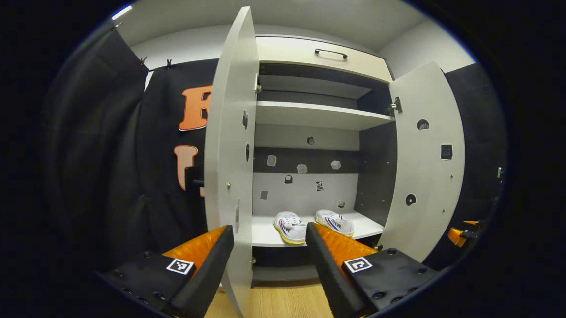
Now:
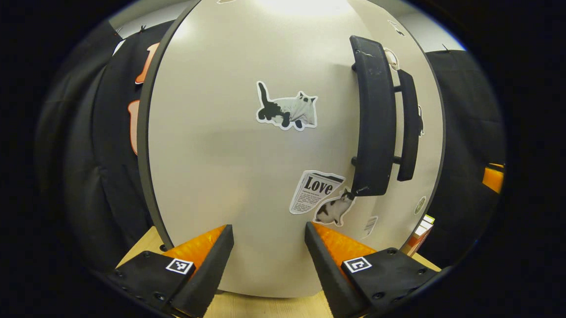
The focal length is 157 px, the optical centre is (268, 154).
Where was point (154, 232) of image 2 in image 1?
hidden
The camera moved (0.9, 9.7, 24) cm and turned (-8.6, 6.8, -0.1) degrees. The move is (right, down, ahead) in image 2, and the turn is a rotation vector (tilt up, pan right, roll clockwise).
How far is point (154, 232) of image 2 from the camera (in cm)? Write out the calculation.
Match in image 1: hidden, so can't triangulate
Depth by eye ≈ 50.7 cm
